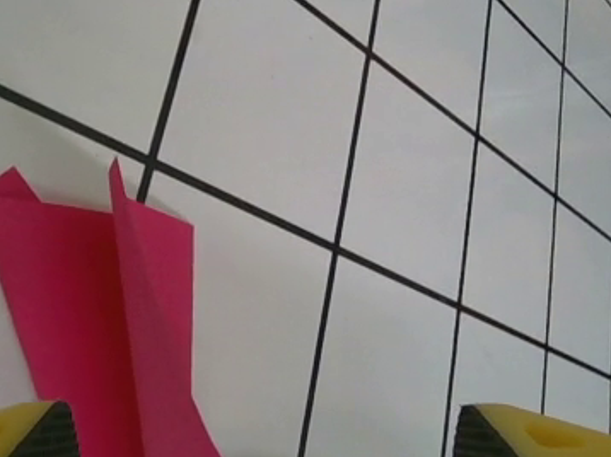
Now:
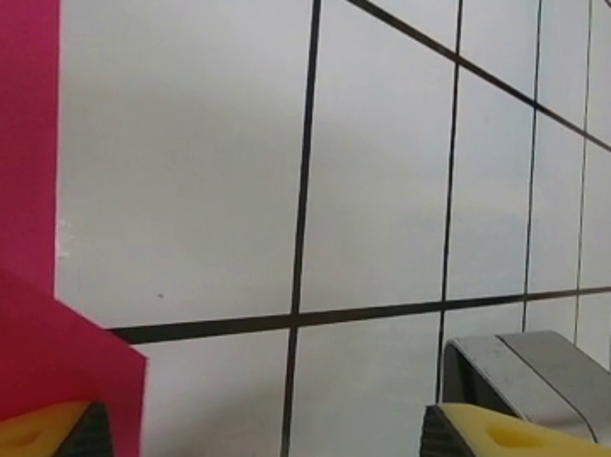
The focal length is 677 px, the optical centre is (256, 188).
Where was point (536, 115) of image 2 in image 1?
[548, 355]
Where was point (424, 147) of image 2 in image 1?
[422, 373]
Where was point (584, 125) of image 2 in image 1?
[610, 369]
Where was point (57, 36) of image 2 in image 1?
[157, 283]
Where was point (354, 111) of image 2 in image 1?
[358, 340]
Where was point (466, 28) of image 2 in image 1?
[469, 282]
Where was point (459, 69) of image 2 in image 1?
[461, 313]
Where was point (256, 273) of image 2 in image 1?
[268, 448]
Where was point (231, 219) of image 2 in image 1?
[253, 406]
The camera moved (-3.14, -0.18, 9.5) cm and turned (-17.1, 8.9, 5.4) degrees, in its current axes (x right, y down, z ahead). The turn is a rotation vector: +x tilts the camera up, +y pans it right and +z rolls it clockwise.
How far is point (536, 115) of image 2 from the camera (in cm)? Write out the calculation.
In image 1: (548, 355)
Lens distortion: small
Corrected for the turn = (548, 355) rotated by (17.1, -8.9, -5.4) degrees = (429, 125)
Parallax in x = 429 - 536 = -107 px
Pixels from centre = 429 - 256 = 173 px
Depth = (focal length * move right - pixels from centre * move ahead) / parallax = (677 * (-3.14) - 173 * 9.5) / (-107) = (-2125.78 - 1643.5) / (-107) = -3769.28 / (-107) = 35.2 cm
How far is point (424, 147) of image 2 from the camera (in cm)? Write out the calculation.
In image 1: (422, 373)
Lens distortion: small
Corrected for the turn = (422, 373) rotated by (17.1, -8.9, -5.4) degrees = (316, 154)
Parallax in x = 316 - 424 = -108 px
Pixels from centre = 316 - 256 = 60 px
Depth = (focal length * move right - pixels from centre * move ahead) / parallax = (677 * (-3.14) - 60 * 9.5) / (-108) = (-2125.78 - 570) / (-108) = -2695.78 / (-108) = 25.0 cm
